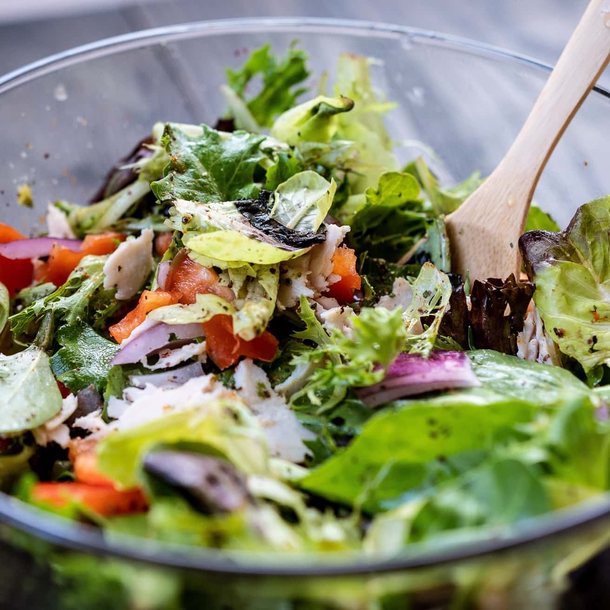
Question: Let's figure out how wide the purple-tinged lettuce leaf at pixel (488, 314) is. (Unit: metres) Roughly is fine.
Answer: 0.03m.

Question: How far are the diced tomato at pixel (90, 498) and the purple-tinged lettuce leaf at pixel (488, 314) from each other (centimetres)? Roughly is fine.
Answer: 14cm.

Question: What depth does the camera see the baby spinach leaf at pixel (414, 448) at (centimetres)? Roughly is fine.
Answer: 25cm.

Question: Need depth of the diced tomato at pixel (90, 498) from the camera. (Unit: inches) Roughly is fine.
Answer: 10in.

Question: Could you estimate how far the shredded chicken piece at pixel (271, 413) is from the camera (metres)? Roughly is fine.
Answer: 0.29m.

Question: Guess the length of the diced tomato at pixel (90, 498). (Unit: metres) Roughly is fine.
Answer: 0.03m.

